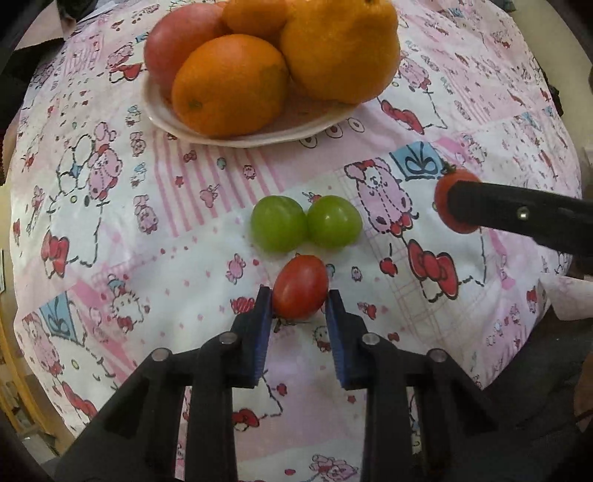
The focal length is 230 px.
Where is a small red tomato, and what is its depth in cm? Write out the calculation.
Pixel: (301, 285)
Opposite edges: (300, 255), (300, 319)
Size in the image = 319 - 255 = 64 px
Real size ~ 3.3 cm
Distance = focal length * real size / size in the image = 230 * 3.3 / 64 = 11.9 cm
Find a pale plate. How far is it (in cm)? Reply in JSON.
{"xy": [305, 118], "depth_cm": 14.5}
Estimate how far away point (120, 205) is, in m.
0.128
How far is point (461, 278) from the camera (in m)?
0.148
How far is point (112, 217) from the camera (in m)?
0.124
